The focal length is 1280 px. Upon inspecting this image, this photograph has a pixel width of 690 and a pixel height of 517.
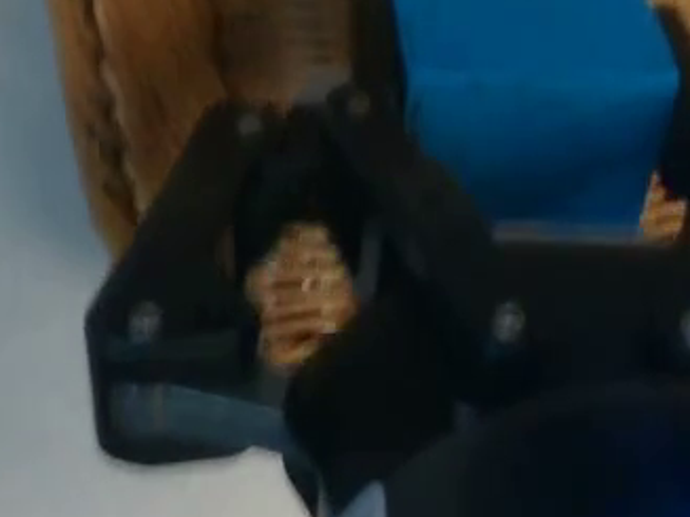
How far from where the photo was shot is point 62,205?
35.9 cm

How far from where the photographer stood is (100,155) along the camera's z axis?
0.279 m

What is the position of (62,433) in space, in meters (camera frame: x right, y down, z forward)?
(-0.090, 0.056, 0.411)

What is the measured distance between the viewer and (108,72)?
0.267 metres

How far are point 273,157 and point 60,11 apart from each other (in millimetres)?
91

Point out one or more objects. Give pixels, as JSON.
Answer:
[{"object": "blue block", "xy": [522, 58]}]

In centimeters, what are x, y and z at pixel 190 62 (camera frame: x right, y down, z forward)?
(-3.7, -4.7, 30.7)

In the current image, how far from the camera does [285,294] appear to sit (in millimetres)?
333

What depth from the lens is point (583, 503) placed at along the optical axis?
0.370ft

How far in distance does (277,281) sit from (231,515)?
0.140 m

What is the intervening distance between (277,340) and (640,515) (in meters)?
0.220

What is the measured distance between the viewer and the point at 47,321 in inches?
15.05

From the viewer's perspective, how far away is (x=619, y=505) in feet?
0.367

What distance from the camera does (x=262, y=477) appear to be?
1.431ft
